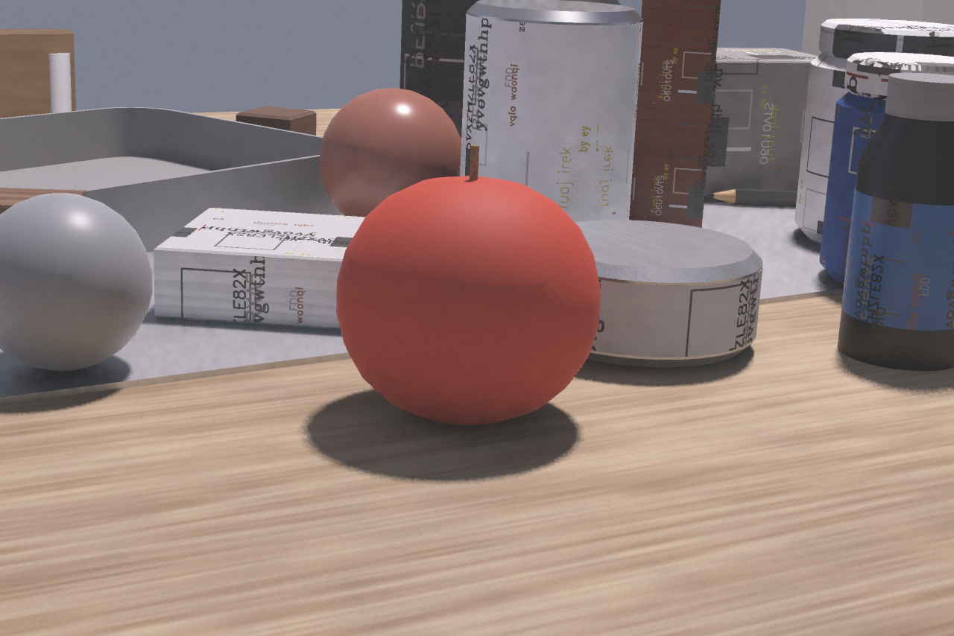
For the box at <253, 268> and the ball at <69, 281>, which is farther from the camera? the box
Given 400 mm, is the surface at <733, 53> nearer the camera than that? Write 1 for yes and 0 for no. 0
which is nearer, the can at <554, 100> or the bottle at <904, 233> the bottle
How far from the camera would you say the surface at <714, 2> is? 669 mm
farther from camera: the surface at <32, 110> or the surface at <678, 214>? the surface at <32, 110>
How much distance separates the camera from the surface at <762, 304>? 610 mm
